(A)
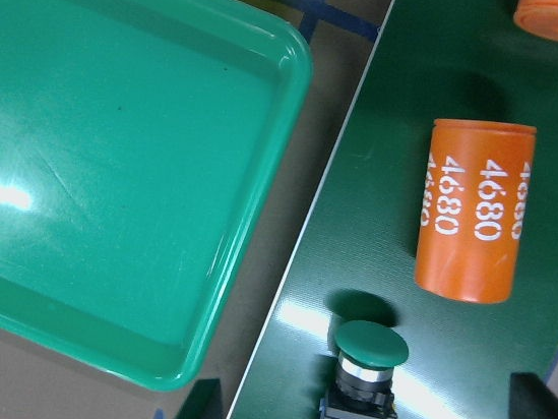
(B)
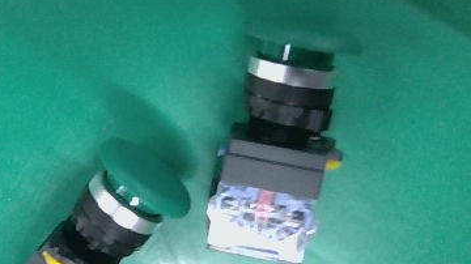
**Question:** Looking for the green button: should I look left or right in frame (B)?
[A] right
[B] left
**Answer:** [B] left

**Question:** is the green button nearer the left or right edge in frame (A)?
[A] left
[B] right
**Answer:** [B] right

